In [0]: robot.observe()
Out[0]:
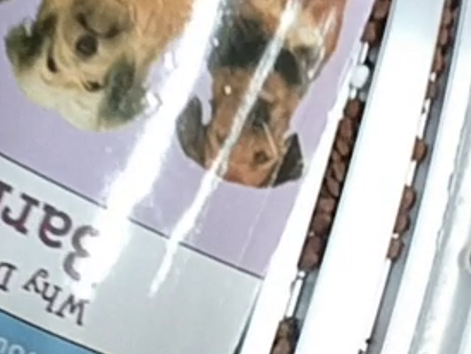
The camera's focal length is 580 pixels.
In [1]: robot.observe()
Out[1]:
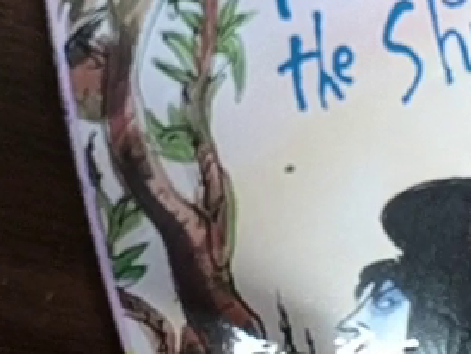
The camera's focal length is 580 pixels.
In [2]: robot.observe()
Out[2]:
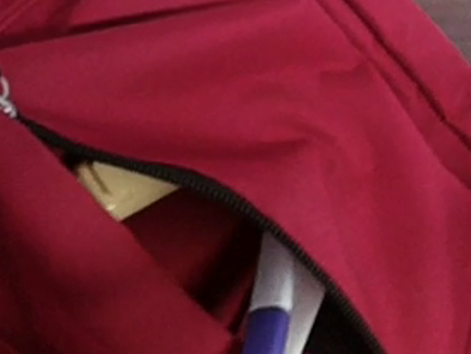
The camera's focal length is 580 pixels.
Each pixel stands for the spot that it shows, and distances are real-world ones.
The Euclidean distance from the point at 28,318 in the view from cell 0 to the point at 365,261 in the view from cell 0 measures 10.9 centimetres.
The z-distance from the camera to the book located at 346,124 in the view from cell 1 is 9.6 centimetres.
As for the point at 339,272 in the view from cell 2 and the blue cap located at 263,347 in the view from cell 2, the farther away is the point at 339,272 in the view from cell 2.
